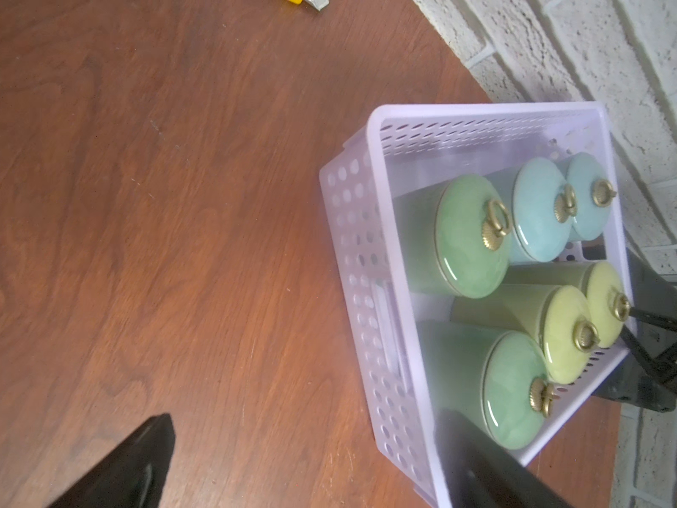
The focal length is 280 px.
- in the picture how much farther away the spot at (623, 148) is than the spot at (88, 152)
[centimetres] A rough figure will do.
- 28 cm
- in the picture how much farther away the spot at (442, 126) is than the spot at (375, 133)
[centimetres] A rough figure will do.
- 6 cm
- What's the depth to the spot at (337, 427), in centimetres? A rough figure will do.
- 24 cm
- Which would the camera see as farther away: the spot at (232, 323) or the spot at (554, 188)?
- the spot at (554, 188)
